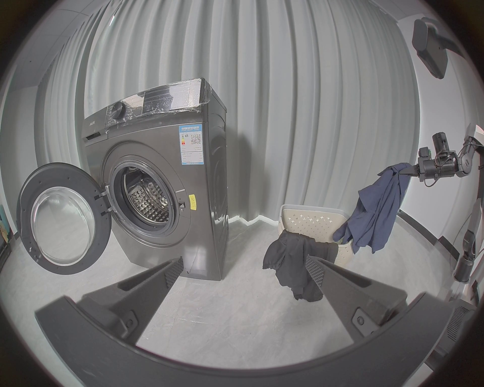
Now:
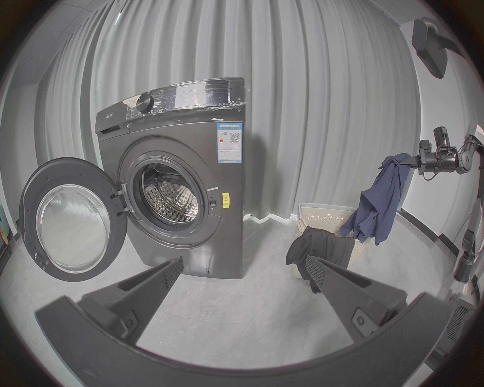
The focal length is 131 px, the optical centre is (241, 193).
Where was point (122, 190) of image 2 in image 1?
[106, 191]
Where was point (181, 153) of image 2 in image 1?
[151, 156]
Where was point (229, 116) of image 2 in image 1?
[190, 118]
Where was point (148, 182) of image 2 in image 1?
[134, 183]
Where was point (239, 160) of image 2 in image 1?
[201, 162]
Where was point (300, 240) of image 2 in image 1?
[275, 244]
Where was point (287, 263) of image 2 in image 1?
[264, 267]
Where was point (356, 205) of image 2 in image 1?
[351, 209]
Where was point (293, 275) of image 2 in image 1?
[275, 279]
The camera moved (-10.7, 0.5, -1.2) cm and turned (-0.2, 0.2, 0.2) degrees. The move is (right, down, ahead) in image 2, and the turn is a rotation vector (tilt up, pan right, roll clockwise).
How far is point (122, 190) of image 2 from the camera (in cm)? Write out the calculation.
Match in image 1: (106, 191)
Lens distortion: too large to triangulate
Estimated depth ≈ 42.0 cm
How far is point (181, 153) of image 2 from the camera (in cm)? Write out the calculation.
Match in image 1: (151, 156)
Lens distortion: too large to triangulate
Estimated depth ≈ 36.8 cm
